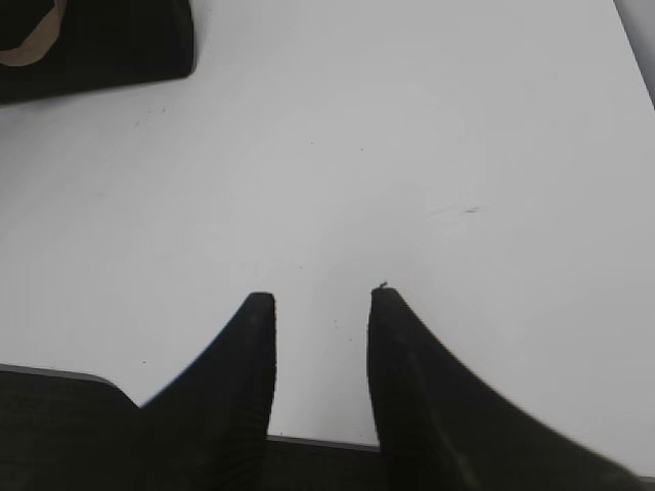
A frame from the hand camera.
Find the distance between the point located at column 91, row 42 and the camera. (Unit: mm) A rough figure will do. It's roughly 425mm from the lens.
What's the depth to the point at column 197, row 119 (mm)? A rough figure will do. Somewhere near 442mm.
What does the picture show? Two dark gripper fingers reach over a mostly bare, scuffed white surface, with a black object partly visible in the top left corner.
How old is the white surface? Can't tell from the photo.
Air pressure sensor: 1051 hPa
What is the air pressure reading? 1051 hPa
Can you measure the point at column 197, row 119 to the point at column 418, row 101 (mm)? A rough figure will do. 199mm or so.
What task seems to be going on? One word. Unclear
